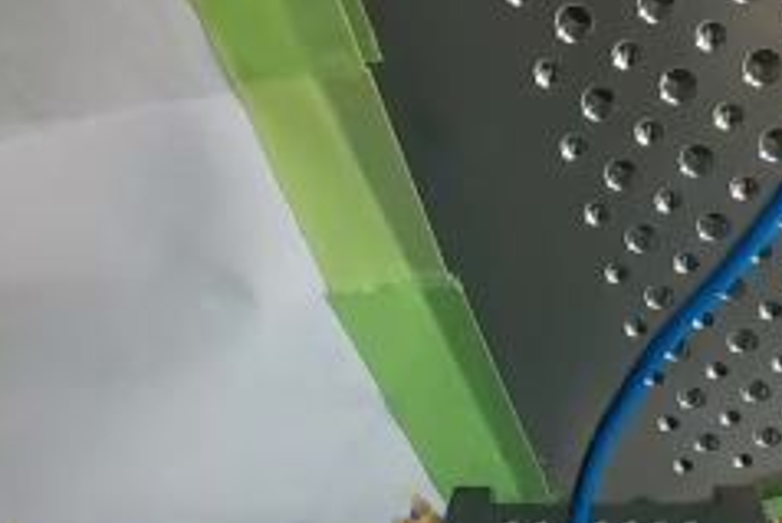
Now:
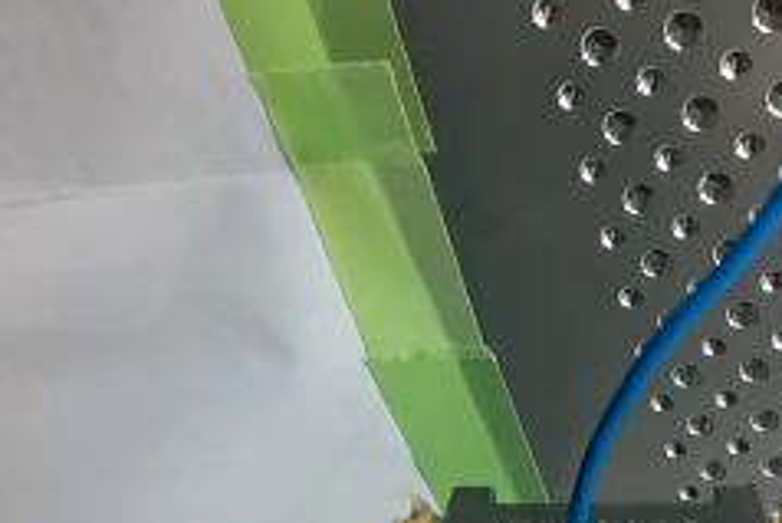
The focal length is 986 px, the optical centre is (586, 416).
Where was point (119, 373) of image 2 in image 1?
[78, 324]
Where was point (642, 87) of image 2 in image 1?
out of view
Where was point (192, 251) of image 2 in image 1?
[139, 187]
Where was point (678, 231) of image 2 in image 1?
[640, 137]
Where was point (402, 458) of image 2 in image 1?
[373, 401]
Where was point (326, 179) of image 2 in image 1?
[270, 98]
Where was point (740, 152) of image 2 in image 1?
[700, 44]
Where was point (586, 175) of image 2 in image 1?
[540, 79]
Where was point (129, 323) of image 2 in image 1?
[83, 270]
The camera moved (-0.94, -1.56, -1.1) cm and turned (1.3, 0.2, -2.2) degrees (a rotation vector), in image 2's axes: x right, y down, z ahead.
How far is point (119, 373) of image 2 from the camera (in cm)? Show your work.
Same point in image 1: (78, 324)
Lens distortion: small
Without the rotation = (78, 324) rotated by (-1.3, -0.2, 2.2) degrees = (78, 327)
Shift in y = 327 − 373 = -46 px
Pixels from centre = 327 − 416 = -89 px
Depth = (focal length × move down − pixels from centre × move ahead) ÷ shift = (986 × (-1.56) − (-89) × (-1.1)) ÷ (-46) = (-1538.16 − 97.9) ÷ (-46) = -1636.06 ÷ (-46) = 35.6 cm
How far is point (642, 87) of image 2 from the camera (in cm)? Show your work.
Same point in image 1: out of view, so can't triangulate
Depth ≈ 23.9 cm
